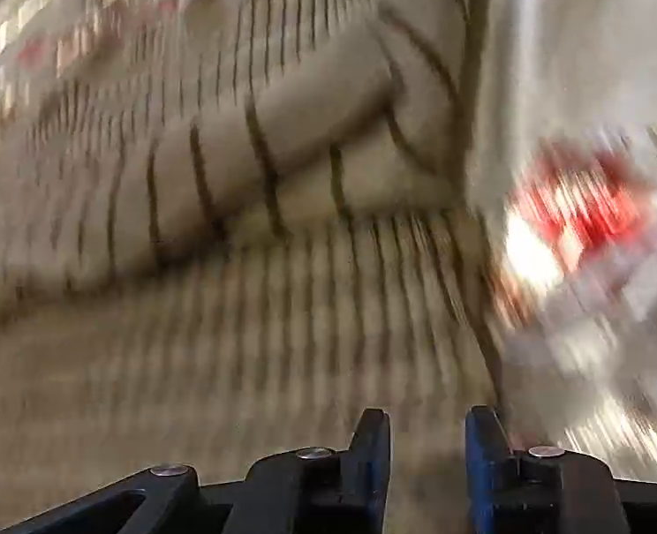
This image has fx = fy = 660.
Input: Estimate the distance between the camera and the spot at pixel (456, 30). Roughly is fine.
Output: about 26 cm
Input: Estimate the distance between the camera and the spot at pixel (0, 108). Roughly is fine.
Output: about 54 cm
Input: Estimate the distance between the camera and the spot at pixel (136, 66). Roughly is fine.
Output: about 40 cm
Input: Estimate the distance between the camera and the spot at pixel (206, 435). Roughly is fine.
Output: about 24 cm
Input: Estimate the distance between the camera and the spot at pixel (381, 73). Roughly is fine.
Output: about 26 cm
